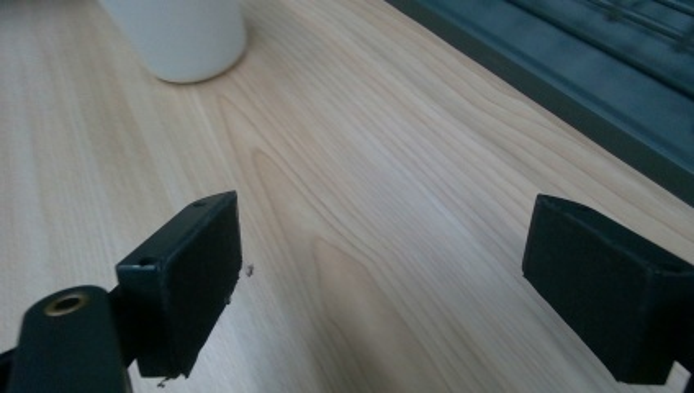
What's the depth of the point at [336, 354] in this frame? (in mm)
127 millimetres
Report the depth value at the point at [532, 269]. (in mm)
92 millimetres
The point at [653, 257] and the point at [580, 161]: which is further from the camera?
the point at [580, 161]
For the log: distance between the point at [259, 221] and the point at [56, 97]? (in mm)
164 millimetres
